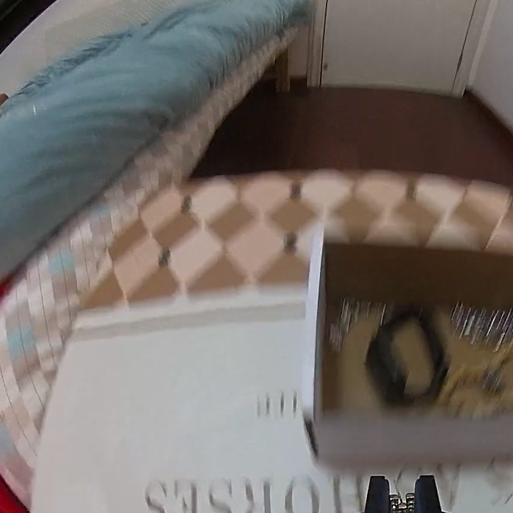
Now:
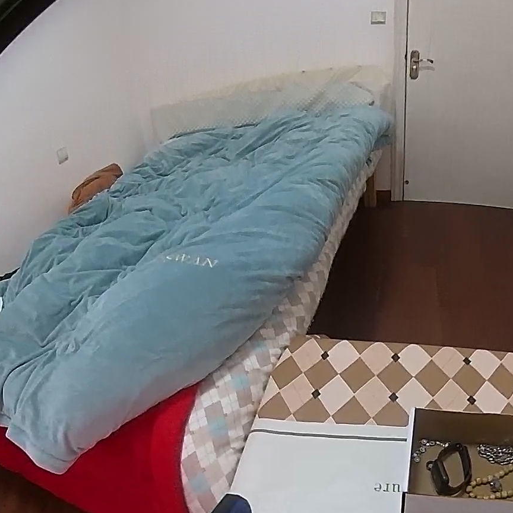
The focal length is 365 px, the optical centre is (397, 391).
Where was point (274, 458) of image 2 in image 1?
[96, 377]
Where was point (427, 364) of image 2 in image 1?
[346, 195]
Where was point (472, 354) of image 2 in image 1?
[418, 180]
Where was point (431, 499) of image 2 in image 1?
[370, 422]
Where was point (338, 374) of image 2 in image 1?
[202, 224]
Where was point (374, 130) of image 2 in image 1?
[289, 3]
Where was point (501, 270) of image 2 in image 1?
[434, 147]
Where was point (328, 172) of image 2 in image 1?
[223, 21]
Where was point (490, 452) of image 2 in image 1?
[473, 321]
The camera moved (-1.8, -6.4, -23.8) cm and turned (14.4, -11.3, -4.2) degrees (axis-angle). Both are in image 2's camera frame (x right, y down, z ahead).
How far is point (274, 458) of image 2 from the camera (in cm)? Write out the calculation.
Match in image 1: (96, 377)
Lens distortion: too large to triangulate
Depth ≈ 48.8 cm
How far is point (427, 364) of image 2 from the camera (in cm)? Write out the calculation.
Match in image 1: (346, 195)
Lens distortion: too large to triangulate
Depth ≈ 61.0 cm
